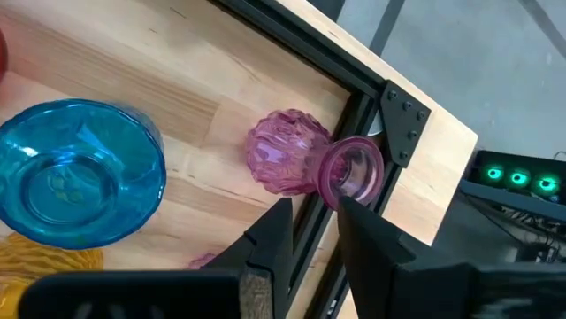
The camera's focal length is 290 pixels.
What's nearer the fingertips, the yellow vase at column 32, row 260 or the black frame rail?
A. the yellow vase B. the black frame rail
A.
Guess how far the pink vase at column 302, row 164 is from the lens.
A. 167 millimeters B. 78 millimeters C. 53 millimeters D. 114 millimeters
A.
Sideways adjustment for the pink vase at column 302, row 164? Roughly is fine.
Left: 3 millimeters.
